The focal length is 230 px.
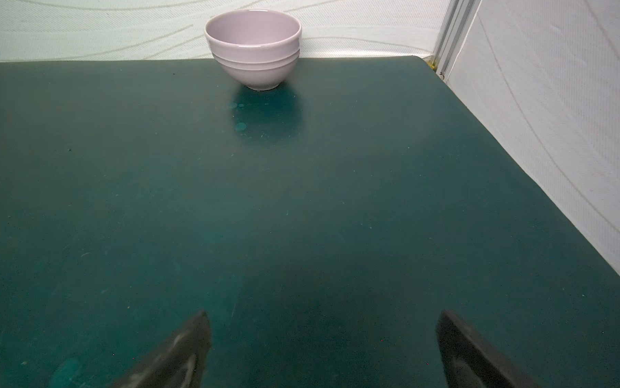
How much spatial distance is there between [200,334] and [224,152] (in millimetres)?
205

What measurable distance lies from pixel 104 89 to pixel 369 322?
1.467ft

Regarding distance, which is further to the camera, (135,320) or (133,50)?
(133,50)

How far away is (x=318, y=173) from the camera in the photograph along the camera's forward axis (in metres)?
0.247

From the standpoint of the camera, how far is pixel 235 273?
0.585 ft

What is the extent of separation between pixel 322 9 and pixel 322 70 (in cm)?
8.8

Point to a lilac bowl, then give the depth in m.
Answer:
[253,47], 0.277 m

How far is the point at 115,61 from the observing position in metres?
0.398

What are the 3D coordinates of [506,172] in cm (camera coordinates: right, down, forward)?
(22.8, -2.3, 26.2)

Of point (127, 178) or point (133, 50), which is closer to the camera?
point (127, 178)

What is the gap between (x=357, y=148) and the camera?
0.275m

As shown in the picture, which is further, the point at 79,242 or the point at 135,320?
the point at 79,242

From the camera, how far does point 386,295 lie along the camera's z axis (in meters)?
0.172

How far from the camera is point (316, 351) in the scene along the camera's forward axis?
0.489 ft

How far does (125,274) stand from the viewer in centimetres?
17.5

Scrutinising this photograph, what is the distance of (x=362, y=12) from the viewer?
1.284ft

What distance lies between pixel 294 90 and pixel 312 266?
10.50 inches

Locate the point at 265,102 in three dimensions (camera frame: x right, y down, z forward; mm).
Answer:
(-63, -121, 330)
